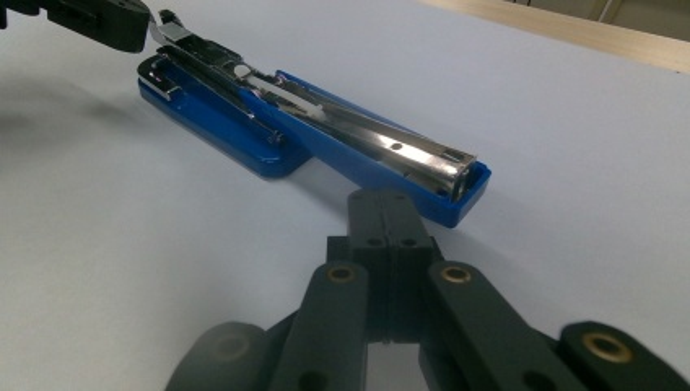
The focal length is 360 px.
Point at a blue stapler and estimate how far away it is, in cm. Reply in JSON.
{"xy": [269, 118], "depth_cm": 16.0}
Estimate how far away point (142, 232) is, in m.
0.152
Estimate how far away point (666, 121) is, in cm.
18.5
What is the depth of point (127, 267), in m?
0.140
